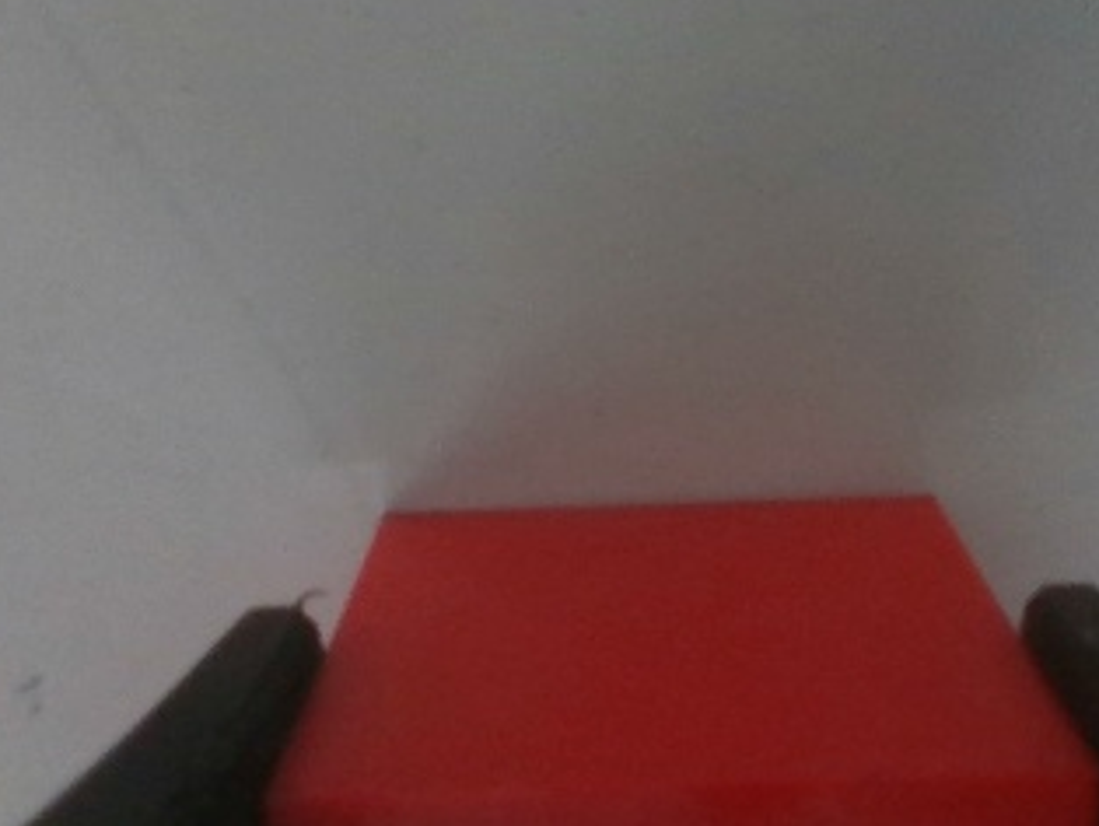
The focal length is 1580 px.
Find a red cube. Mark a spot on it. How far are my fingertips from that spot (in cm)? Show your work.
Where the fingertips would meet: at (689, 704), depth ≈ 11.9 cm
Red cube: at (677, 719), depth ≈ 10.1 cm
Forward = object depth − fingertip depth = 10.1 − 11.9 = -1.8 cm
Right of the fingertips ≈ -0.1 cm
Down from the fingertips ≈ -0.3 cm
Distance = √(forward² + right² + down²) = √((-1.8)² + (-0.1)² + (-0.3)²) = 1.8 cm
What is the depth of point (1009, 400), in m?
0.14
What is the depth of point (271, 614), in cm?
11.5
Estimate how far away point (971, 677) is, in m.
0.11
